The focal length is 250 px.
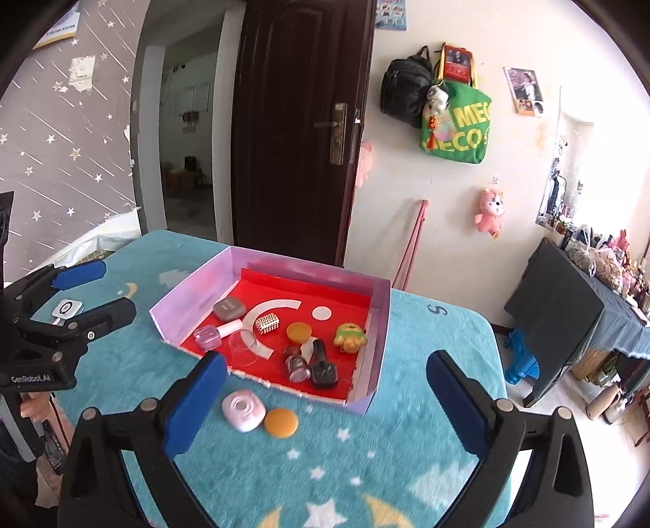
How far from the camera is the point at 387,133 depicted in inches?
41.30

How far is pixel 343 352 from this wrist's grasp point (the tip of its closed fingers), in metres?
0.237

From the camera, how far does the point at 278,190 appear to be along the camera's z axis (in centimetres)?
117.5

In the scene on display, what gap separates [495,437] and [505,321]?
178.2 centimetres

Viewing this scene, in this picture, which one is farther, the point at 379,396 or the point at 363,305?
the point at 363,305

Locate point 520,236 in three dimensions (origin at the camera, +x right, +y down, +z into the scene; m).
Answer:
(1.093, -0.256, 1.068)

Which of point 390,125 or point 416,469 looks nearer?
point 416,469

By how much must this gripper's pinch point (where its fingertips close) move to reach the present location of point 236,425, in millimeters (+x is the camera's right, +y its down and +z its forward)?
(-100, 124, 102)

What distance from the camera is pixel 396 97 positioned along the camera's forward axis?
81.3 centimetres

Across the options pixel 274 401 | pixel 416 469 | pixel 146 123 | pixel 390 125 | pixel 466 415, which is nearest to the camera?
pixel 466 415

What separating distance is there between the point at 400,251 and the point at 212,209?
2.635 meters

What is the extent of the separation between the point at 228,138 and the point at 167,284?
123.2 cm

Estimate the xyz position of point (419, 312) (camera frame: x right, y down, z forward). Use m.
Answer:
(0.179, 0.059, 0.447)

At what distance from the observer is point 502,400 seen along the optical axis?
62mm

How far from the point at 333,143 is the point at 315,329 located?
80.0 cm

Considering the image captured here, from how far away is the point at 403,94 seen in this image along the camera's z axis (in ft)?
2.559

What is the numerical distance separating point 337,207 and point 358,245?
0.446 meters

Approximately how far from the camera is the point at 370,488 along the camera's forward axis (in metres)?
0.193

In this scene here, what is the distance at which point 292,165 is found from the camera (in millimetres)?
1053

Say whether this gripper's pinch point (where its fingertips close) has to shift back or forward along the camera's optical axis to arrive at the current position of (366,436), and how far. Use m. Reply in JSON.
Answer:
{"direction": "forward", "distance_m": 0.120}

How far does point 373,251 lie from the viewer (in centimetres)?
142.5

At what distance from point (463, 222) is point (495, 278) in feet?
1.363

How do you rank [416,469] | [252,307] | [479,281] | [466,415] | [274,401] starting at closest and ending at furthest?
1. [466,415]
2. [416,469]
3. [274,401]
4. [252,307]
5. [479,281]

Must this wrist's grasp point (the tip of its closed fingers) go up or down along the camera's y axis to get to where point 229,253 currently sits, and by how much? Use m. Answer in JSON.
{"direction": "up", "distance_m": 0.092}

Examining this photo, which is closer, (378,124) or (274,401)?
(274,401)

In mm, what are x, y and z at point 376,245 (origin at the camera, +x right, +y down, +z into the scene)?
(290, -210, 1396)

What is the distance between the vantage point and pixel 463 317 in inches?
17.60
